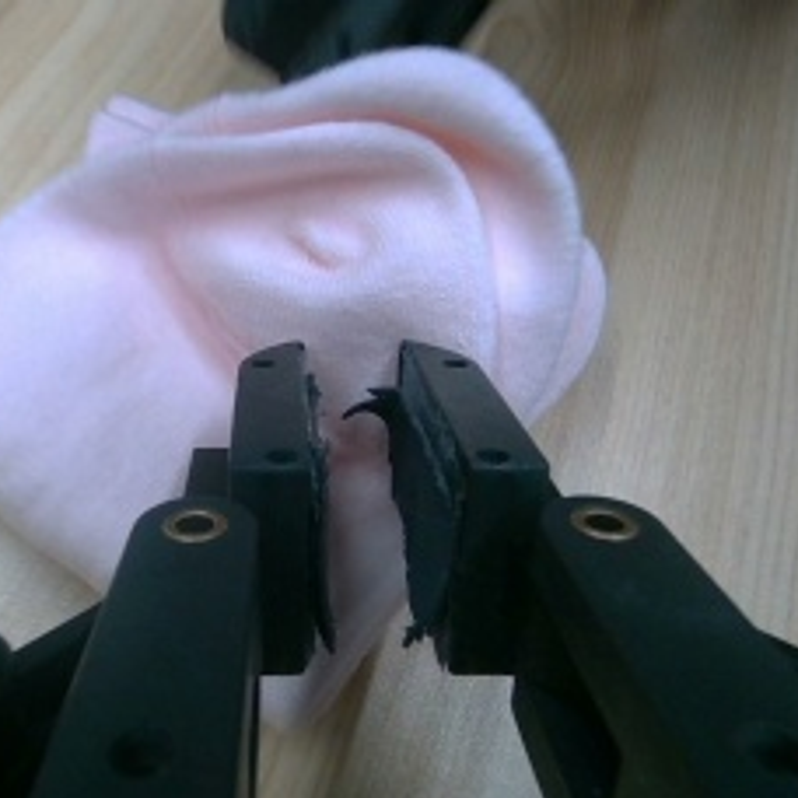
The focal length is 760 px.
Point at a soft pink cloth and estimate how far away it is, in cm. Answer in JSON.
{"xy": [341, 215], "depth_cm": 9.6}
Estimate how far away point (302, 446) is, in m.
0.072
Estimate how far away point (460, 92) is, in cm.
9.0
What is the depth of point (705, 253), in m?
0.150
